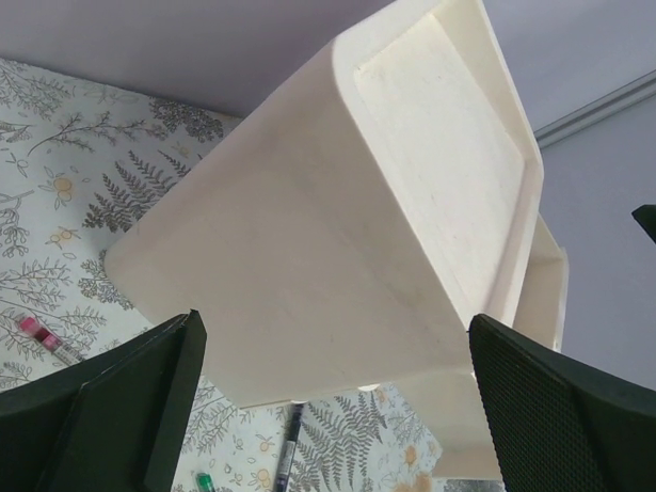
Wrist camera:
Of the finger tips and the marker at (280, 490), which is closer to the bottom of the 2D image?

the marker at (280, 490)

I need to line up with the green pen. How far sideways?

10.8 cm to the left

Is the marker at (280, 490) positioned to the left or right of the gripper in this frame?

left

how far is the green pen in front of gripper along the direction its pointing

roughly 1.9 cm

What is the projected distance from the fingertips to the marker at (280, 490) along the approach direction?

roughly 2.5 cm

